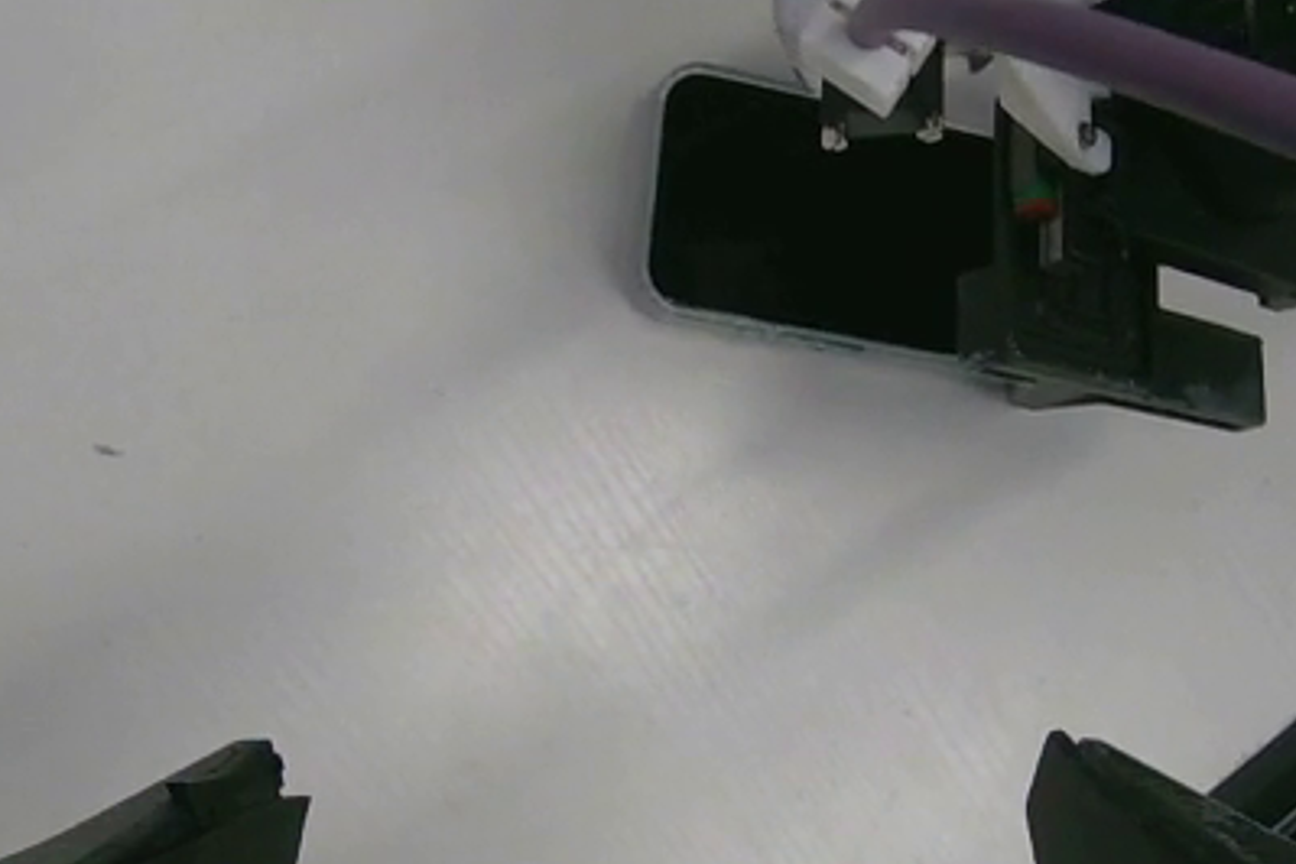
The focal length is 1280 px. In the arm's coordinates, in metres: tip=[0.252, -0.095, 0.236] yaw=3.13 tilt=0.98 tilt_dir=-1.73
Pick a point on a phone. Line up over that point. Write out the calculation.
Phone: pixel (797, 241)
Going straight down, the gripper lands at: (519, 739)
Gap right in the picture ≈ 0.076 m
Gap up in the picture ≈ 0.144 m
Picture right, in the arm's axes = (cos(yaw), sin(yaw)) = (cos(3.13), sin(3.13)) = (-1.000, 0.012)
Picture up, in the arm's axes = (-sin(yaw), cos(yaw)) = (-0.012, -1.000)
Move = gap right * picture right + gap up * picture up = 0.076 * (-1.000, 0.012) + 0.144 * (-0.012, -1.000) = (-0.078, -0.143) m
Target = tip + move = (0.252, -0.095) + (-0.078, -0.143) = (0.174, -0.238) m
Distance to move = sqrt((-0.078)^2 + (-0.143)^2) = 0.163 m
Lined up to begin with (within 0.02 m)? 0.163 >= 0.02, so no
